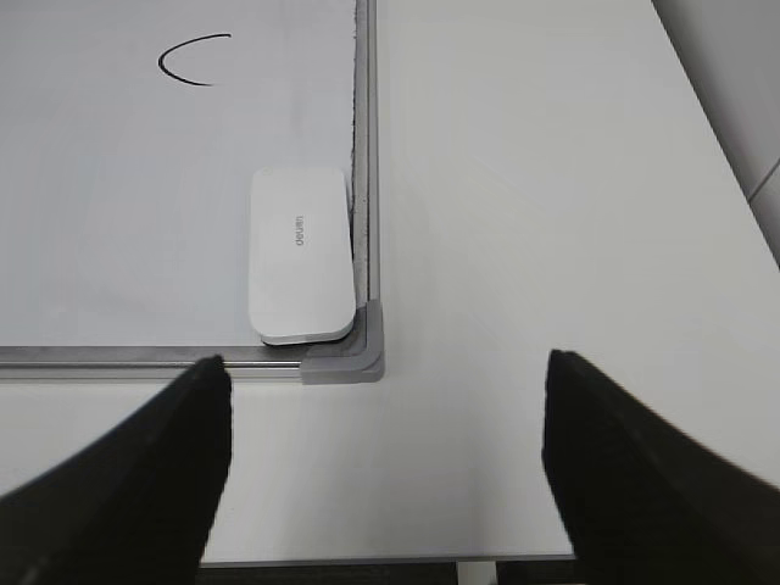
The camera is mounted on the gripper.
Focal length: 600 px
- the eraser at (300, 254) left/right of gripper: left
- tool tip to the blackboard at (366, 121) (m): 0.368
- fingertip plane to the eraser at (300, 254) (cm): 24.9
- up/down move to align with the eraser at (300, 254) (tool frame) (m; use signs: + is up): -0.073
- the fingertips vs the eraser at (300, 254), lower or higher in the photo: lower
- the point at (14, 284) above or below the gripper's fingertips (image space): above
